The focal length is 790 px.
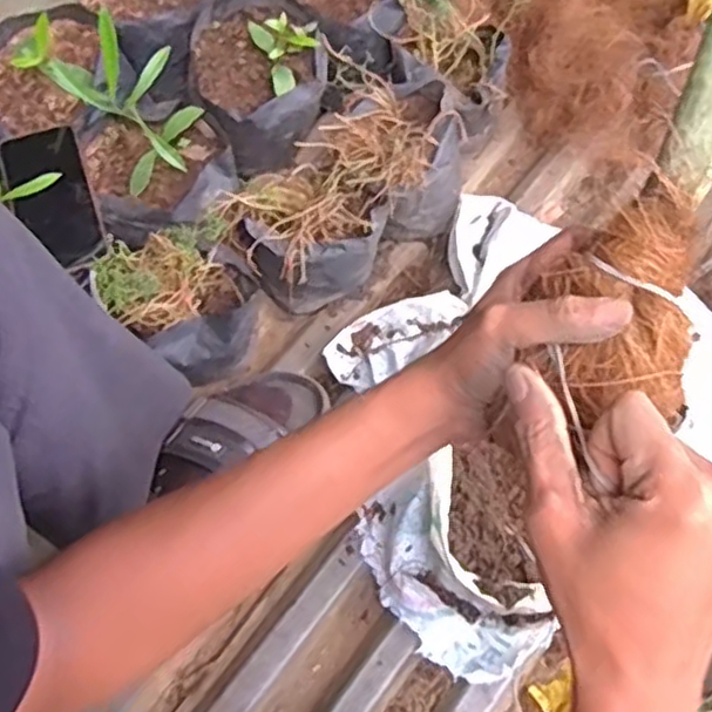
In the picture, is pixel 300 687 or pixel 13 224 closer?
pixel 13 224

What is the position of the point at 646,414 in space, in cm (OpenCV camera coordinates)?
(11.5, 2.3, 32.0)

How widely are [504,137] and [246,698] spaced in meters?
0.649

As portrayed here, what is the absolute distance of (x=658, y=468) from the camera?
1.003ft

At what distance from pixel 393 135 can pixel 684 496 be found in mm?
583

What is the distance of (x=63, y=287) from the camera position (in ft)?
1.577

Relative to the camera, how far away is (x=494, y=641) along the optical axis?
71.2 centimetres

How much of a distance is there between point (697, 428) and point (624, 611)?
50.0 cm

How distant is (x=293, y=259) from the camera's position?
0.757m

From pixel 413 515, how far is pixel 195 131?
0.431 m

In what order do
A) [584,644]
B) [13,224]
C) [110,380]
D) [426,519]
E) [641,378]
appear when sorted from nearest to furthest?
[584,644] → [641,378] → [13,224] → [110,380] → [426,519]

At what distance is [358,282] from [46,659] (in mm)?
525

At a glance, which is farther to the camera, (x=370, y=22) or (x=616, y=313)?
(x=370, y=22)

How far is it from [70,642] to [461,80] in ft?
2.188

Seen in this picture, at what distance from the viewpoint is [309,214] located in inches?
30.47

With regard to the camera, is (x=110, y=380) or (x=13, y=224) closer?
(x=13, y=224)

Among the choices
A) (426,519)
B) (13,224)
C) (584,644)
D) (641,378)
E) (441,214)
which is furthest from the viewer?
(441,214)

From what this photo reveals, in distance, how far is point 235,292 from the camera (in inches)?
30.11

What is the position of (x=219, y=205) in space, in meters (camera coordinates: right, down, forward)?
(-0.129, -0.143, 0.742)

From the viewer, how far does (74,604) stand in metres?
0.413

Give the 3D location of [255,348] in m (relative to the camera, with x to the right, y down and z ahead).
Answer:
(-0.107, -0.008, 0.842)

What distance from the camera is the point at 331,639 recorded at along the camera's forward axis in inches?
29.41

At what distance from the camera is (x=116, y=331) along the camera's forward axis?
540mm
